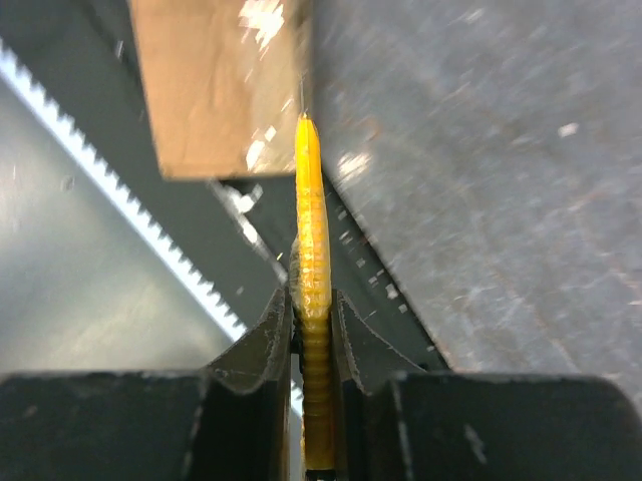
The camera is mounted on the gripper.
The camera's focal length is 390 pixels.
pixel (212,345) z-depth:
31.3 cm
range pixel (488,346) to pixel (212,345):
22.5 cm
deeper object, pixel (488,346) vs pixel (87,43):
pixel (488,346)
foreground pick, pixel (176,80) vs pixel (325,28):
pixel (176,80)
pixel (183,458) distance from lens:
3.2 cm
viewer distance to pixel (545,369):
33.1 cm
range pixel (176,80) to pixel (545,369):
35.1 cm
